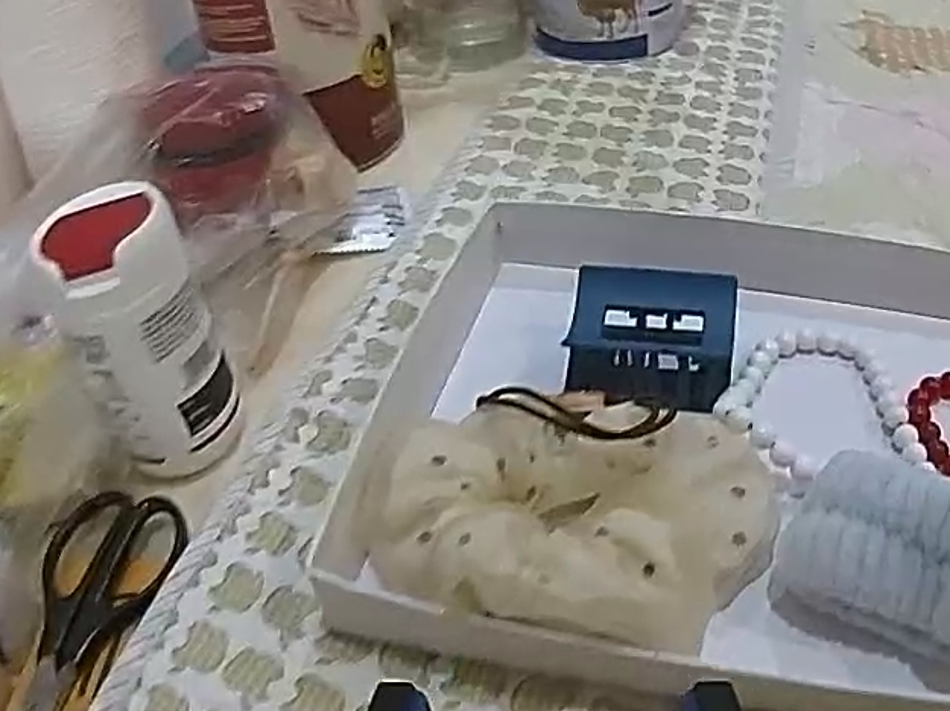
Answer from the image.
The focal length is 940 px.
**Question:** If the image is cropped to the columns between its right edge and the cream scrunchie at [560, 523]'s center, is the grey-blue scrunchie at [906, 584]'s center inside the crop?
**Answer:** yes

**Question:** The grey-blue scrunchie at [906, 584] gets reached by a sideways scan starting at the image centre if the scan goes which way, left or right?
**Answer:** right

